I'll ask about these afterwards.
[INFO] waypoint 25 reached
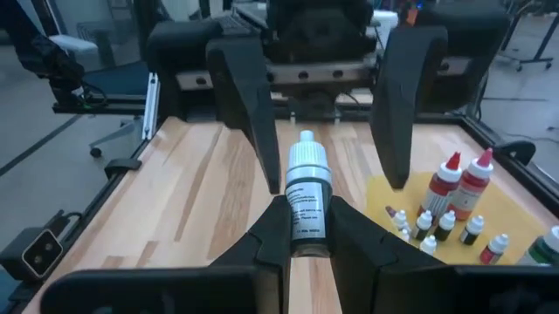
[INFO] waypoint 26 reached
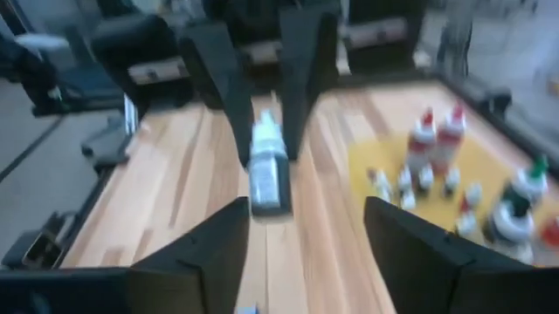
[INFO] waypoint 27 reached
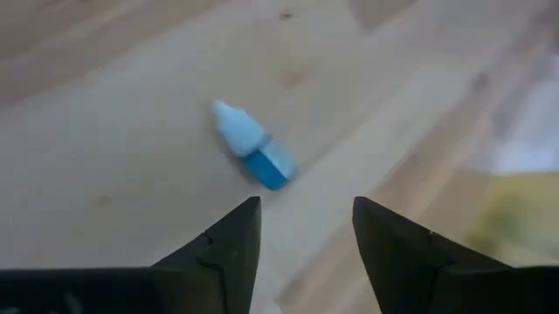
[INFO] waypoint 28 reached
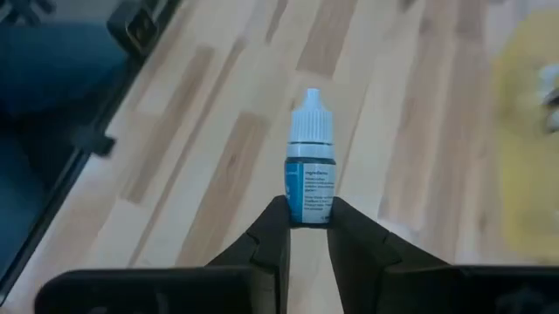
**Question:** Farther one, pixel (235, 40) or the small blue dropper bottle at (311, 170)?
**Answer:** pixel (235, 40)

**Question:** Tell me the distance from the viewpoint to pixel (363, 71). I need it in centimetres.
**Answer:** 34.7

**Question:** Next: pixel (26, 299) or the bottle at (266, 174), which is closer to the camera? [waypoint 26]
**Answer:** pixel (26, 299)

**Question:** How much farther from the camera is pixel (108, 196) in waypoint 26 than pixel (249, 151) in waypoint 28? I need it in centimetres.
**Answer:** 15.2

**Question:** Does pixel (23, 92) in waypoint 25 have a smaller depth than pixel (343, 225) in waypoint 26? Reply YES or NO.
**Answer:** NO

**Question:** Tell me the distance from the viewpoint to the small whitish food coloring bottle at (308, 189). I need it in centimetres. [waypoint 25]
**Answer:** 10.3

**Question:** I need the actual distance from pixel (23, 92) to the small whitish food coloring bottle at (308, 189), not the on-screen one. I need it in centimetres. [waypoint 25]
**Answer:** 380.0

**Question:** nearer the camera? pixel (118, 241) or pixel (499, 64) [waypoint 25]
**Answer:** pixel (118, 241)

